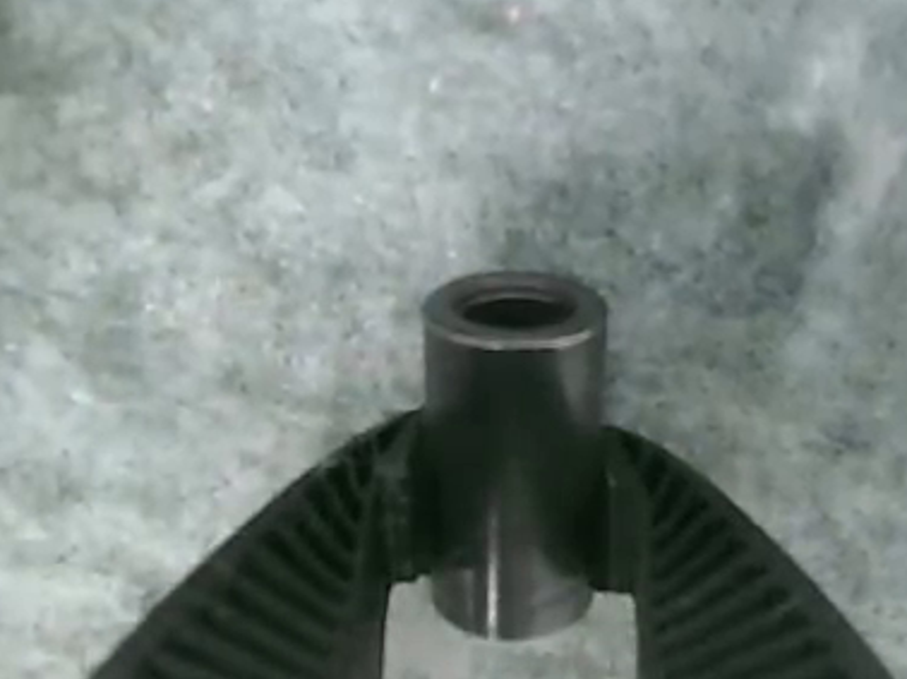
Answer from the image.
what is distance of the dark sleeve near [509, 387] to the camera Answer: approx. 107 mm
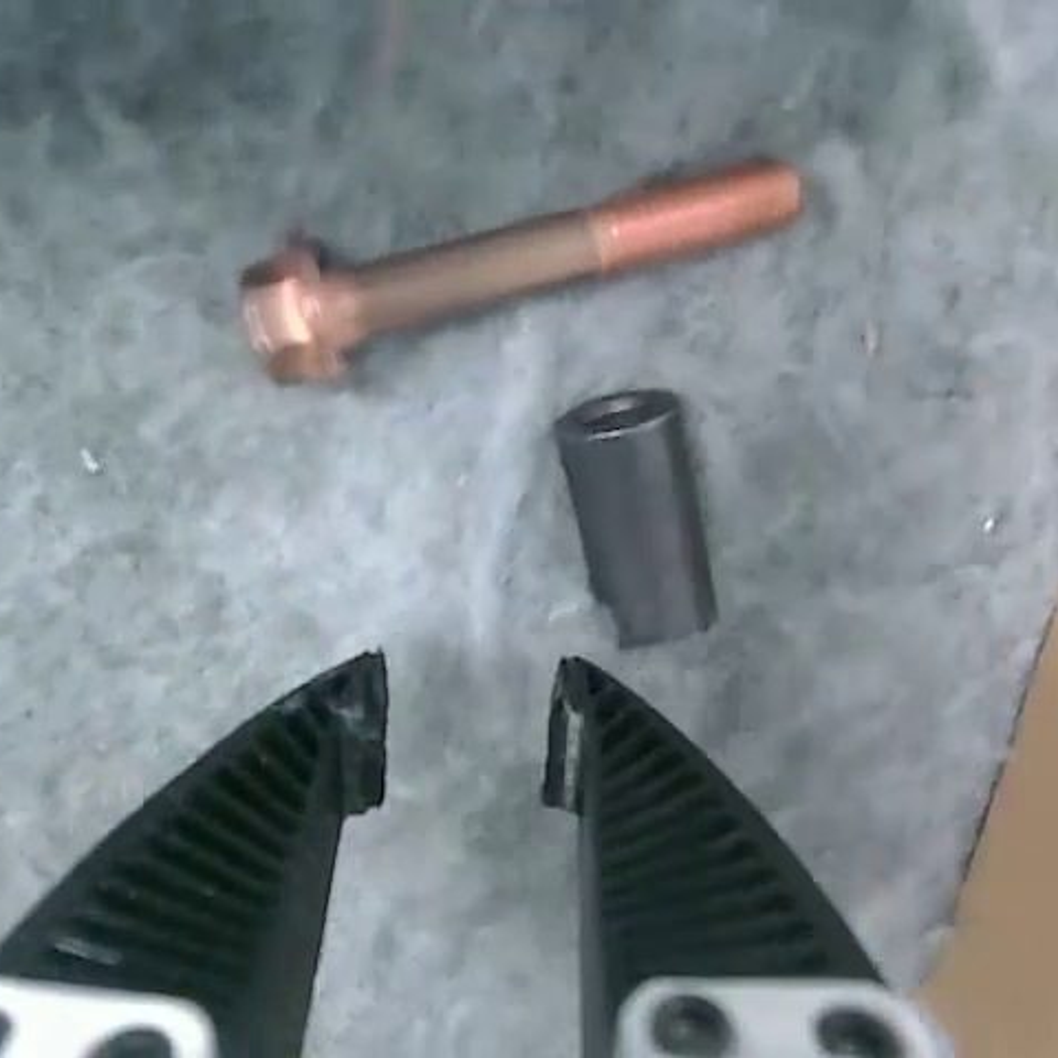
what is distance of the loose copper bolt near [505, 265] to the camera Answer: approx. 133 mm
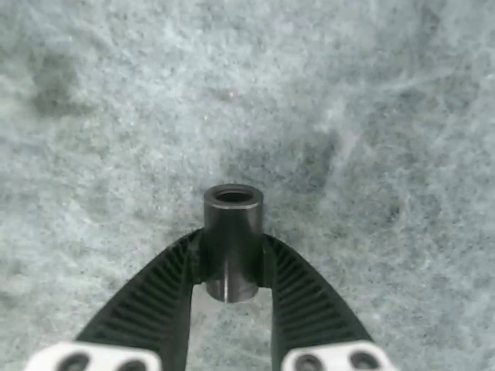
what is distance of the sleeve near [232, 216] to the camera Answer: approx. 107 mm
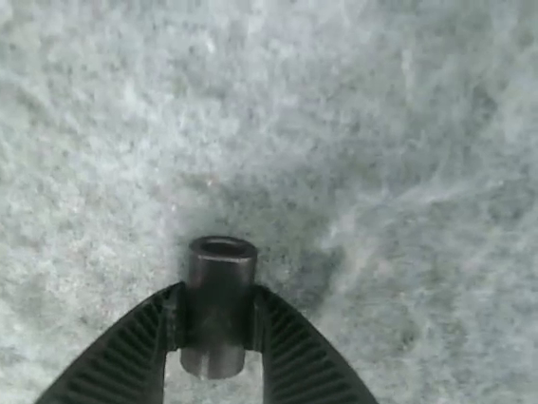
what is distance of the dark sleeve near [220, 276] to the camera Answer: approx. 108 mm
